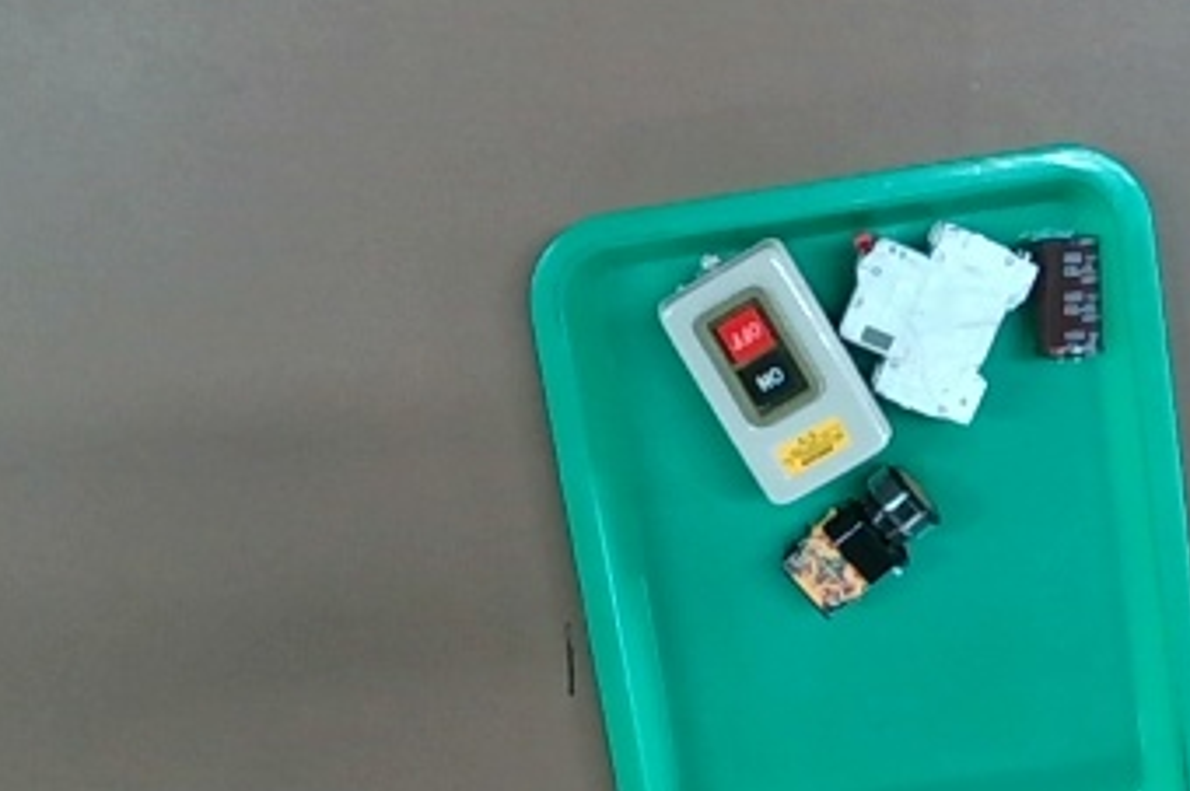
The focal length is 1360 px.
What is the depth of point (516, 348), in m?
0.592
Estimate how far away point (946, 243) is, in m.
0.556
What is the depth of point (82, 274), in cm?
58.9
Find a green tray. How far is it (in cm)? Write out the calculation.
Location: (915, 750)
Edges: (581, 591), (1179, 500)
Size in the image = √((1179 − 581)² + (591 − 500)²) = 605 px
Real size ≈ 26.2 cm
Distance = focal length × real size ÷ size in the image = 1360 × 26.2 ÷ 605 = 58.9 cm
